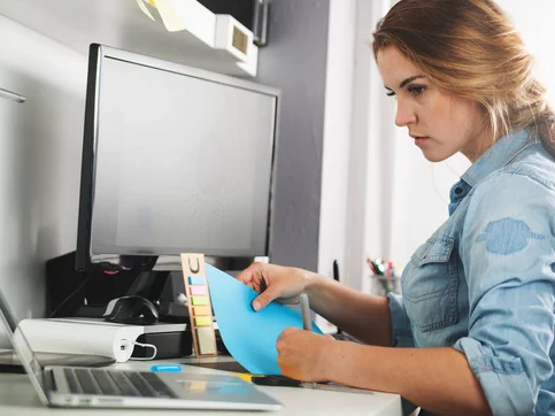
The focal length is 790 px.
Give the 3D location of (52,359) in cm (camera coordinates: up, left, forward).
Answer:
(-20, 31, 108)

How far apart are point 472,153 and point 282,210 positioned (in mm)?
819

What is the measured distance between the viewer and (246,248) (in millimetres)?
1647

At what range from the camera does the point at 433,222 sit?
7.71 ft

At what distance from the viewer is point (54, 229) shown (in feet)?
4.94

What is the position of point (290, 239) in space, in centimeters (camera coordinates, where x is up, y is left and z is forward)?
(-8, -3, 195)

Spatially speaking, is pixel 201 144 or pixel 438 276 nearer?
pixel 438 276

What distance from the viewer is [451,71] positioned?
1119 mm

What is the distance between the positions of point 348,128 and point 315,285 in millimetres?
871

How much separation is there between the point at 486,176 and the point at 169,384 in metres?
0.51

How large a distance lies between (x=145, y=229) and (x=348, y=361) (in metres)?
0.56

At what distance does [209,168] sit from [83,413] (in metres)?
0.87

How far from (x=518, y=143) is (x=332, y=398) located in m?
0.47

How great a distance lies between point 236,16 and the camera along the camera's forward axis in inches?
76.7

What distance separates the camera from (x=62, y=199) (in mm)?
1535

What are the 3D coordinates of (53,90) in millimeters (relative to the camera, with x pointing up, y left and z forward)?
(222, 422, 1498)

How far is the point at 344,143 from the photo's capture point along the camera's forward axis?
214 centimetres

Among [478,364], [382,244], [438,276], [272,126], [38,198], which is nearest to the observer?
[478,364]

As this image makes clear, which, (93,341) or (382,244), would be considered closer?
(93,341)

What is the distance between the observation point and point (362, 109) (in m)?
2.21

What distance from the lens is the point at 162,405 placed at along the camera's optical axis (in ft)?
2.52

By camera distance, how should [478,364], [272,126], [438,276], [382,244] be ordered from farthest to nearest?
[382,244], [272,126], [438,276], [478,364]

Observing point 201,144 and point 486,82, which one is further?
point 201,144
